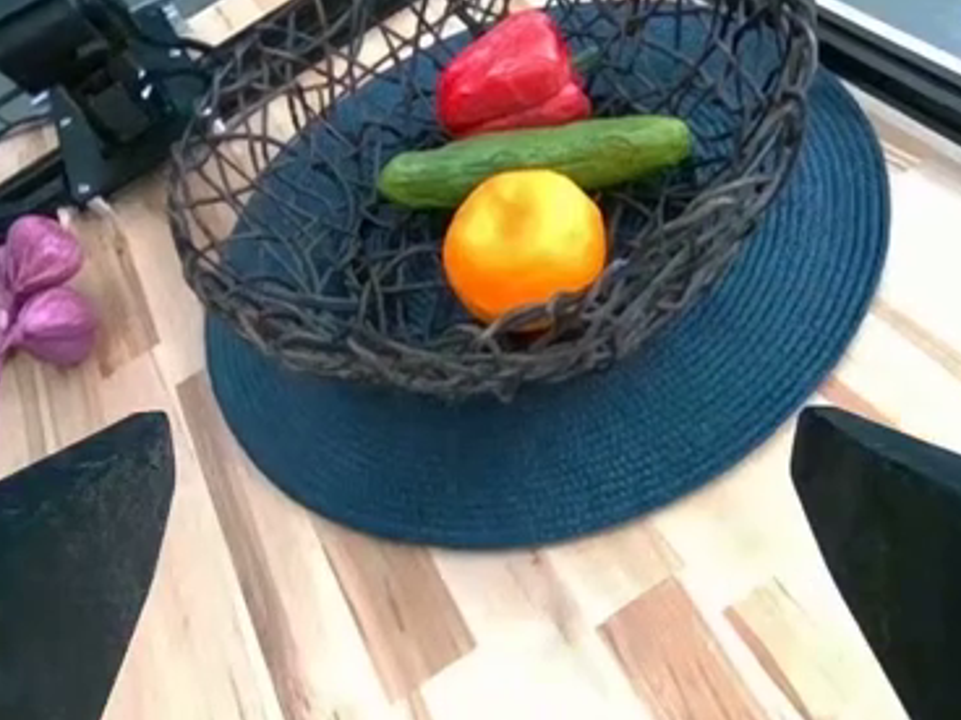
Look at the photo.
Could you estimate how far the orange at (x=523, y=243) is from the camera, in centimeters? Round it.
38 cm
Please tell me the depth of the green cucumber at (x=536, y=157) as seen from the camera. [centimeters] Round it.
43 cm
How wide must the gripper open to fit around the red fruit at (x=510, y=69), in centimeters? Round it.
7 cm
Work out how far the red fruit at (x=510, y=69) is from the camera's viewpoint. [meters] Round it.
0.45 m
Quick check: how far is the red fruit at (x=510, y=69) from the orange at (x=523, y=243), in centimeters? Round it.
12 cm
